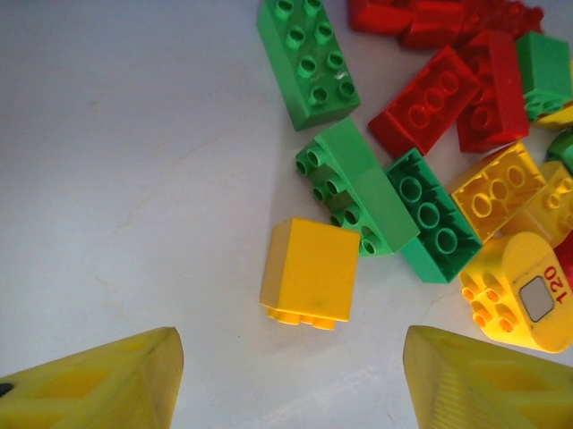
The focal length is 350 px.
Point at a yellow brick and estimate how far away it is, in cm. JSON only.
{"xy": [309, 271], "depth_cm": 14.3}
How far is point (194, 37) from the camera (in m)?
0.178
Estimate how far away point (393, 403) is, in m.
0.178
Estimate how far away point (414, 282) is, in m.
0.193
